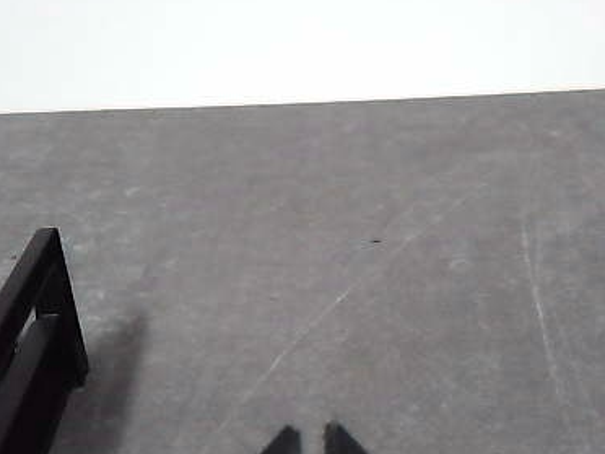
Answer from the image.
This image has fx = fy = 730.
As far as I can tell, point x=415, y=391 is 0.333 m from the camera.
The camera sees point x=439, y=334 at a depth of 0.373 m.
Point x=7, y=157 appears at a camera distance of 0.611 m.
The range from the camera to point x=26, y=397 is 0.277 m.
In terms of distance to the camera, between point x=73, y=155 and point x=459, y=207 the larger belongs to point x=73, y=155.
The depth of point x=399, y=160 is 0.587 m.
